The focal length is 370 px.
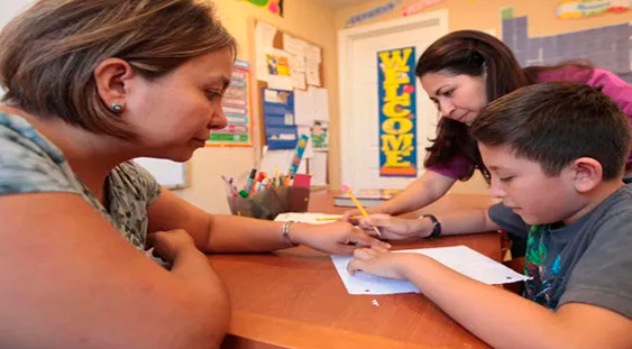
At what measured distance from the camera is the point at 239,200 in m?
1.13

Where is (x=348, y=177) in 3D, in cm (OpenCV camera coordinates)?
(29, 3, 314)

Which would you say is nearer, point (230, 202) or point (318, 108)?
point (230, 202)

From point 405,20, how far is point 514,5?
0.74 metres

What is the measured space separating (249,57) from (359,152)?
122cm

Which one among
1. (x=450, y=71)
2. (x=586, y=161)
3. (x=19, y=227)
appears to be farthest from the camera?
(x=450, y=71)

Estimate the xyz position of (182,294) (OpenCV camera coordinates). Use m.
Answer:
(-0.14, 0.13, 0.41)

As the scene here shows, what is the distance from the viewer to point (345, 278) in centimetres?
63

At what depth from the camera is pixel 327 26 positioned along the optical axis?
2.96 metres

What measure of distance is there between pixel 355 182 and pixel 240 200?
2076 mm

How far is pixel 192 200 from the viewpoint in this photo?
2032 mm

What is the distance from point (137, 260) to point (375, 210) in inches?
35.0

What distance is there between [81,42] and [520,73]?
40.5 inches

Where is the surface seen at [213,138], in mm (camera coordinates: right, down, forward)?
(-558, -198, 2094)

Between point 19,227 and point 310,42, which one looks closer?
point 19,227

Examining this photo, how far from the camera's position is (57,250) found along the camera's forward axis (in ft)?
1.14

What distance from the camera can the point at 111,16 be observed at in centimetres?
51

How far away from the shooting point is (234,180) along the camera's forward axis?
1146mm

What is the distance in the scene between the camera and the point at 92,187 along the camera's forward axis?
2.07 ft

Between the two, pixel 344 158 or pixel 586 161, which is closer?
pixel 586 161

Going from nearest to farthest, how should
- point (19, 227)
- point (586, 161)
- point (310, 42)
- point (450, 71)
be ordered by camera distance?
point (19, 227)
point (586, 161)
point (450, 71)
point (310, 42)

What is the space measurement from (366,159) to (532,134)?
2453 millimetres

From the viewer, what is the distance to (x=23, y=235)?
1.12 ft
